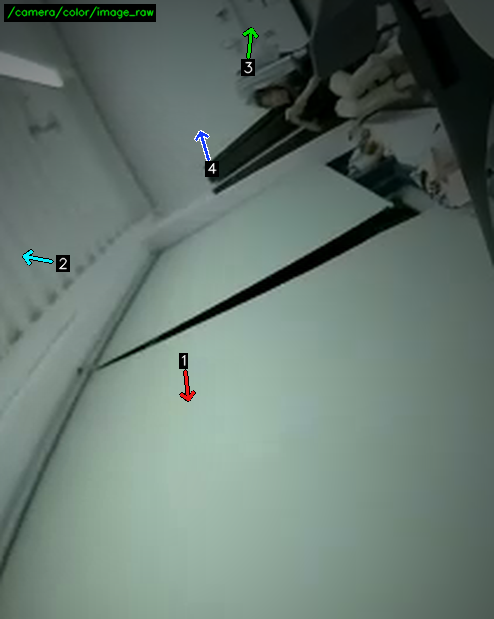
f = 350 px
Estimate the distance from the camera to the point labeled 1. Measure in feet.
The point labeled 1 sits about 5 ft away.

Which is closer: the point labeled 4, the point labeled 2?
The point labeled 2 is in front.

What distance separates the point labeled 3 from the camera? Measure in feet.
I'd estimate 10 ft.

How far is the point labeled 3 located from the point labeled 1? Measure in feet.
roughly 13 ft

